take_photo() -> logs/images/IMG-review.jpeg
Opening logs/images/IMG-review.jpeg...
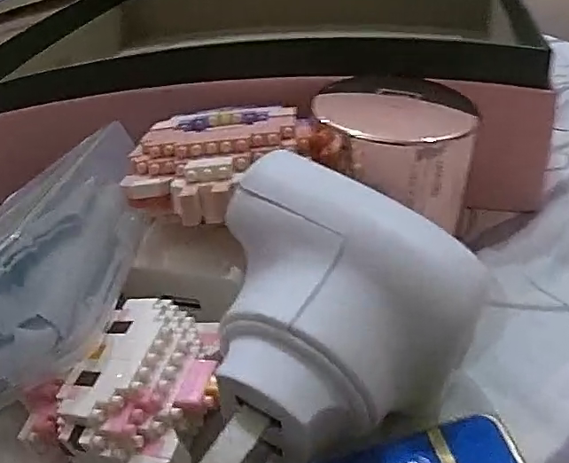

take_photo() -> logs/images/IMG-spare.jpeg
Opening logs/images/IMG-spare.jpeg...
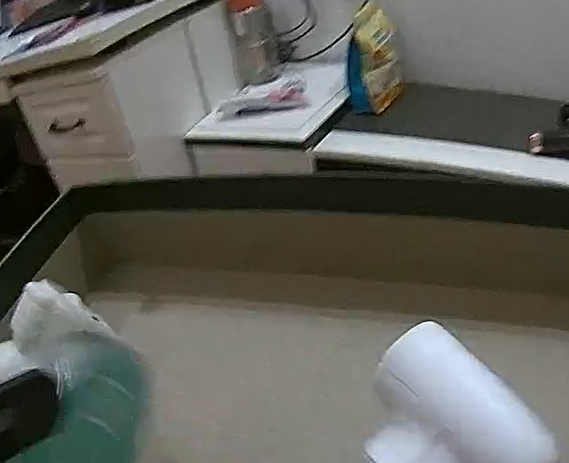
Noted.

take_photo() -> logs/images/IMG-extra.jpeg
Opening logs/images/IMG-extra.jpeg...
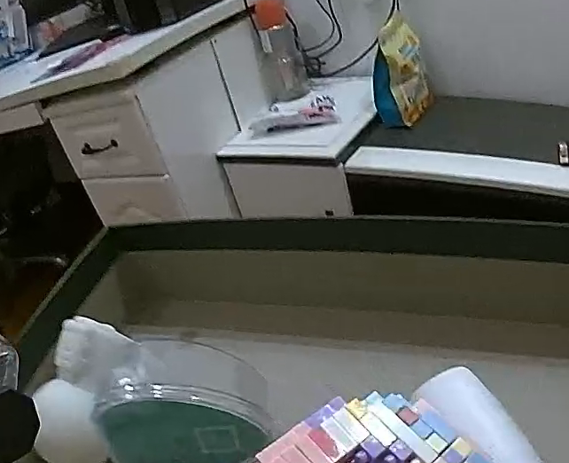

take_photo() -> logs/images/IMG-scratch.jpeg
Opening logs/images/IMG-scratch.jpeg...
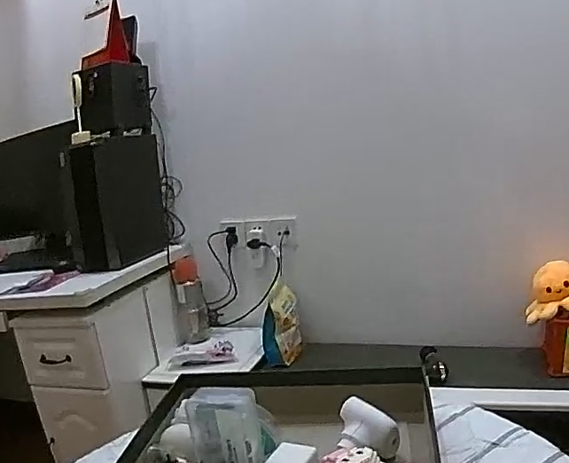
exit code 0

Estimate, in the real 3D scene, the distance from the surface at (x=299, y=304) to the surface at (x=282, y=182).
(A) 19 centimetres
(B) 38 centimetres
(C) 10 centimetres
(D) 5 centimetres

(B)

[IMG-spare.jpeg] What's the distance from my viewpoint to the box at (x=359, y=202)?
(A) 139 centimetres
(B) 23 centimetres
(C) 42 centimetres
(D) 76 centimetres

(B)

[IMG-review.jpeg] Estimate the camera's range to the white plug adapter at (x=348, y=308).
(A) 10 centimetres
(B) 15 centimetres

(A)

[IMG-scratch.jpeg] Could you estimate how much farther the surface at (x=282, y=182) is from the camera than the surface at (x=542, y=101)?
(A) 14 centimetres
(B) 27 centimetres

(B)

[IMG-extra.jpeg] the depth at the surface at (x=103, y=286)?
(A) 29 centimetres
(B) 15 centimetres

(A)

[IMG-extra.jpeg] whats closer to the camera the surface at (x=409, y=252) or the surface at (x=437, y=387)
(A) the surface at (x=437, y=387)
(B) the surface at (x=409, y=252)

(A)

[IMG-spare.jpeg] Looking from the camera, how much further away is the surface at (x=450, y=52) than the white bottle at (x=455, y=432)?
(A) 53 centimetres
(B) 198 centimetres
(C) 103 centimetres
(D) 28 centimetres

(C)

